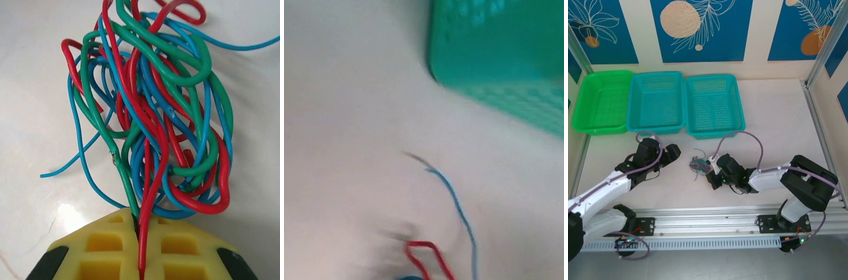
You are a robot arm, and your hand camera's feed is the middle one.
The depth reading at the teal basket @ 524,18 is 0.185 meters.
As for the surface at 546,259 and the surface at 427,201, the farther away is the surface at 546,259.
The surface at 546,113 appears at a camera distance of 0.258 meters.
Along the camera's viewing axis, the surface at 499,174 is 0.288 meters out.
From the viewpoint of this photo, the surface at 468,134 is 0.270 meters away.
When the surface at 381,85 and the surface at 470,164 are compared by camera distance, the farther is the surface at 470,164.
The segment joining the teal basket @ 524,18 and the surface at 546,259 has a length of 0.196 meters.
